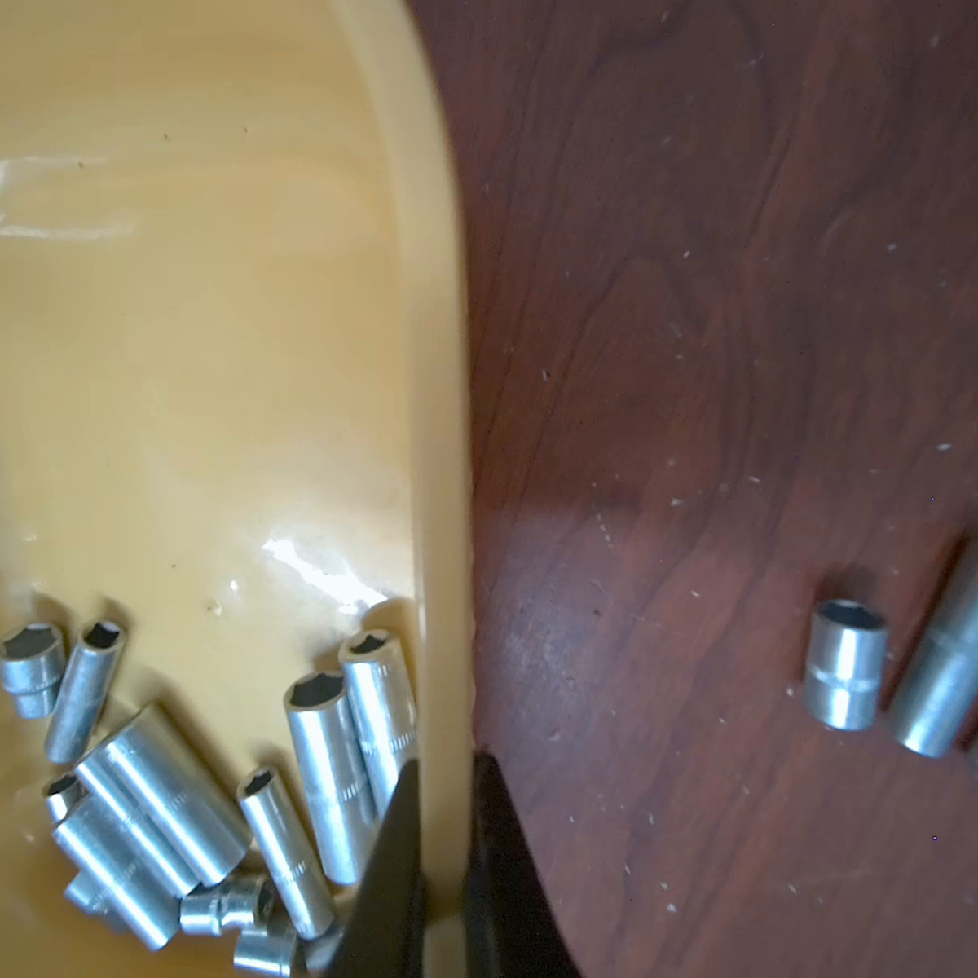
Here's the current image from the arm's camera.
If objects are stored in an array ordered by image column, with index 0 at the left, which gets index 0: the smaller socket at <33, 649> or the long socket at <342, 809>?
The smaller socket.
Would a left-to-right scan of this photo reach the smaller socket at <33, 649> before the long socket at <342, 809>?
Yes.
